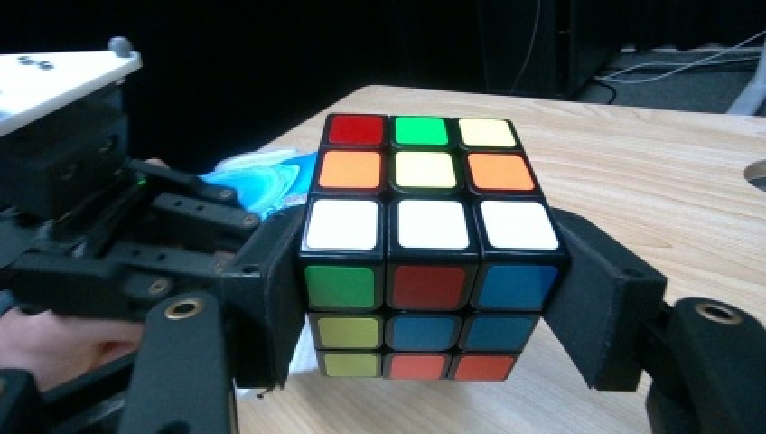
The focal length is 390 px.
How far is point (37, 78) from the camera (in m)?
0.132
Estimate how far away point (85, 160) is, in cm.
14.5
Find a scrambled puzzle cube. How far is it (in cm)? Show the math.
Location: (434, 257)
Endpoints: (302, 244), (566, 252)
Apparent span = sqrt((566 - 302)^2 + (252 - 244)^2) = 264 px
Physical span ≈ 5.0 cm
Depth = focal length * physical span / apparent span = 390 * 5.0 / 264 = 7.4 cm
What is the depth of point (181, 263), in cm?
14.7
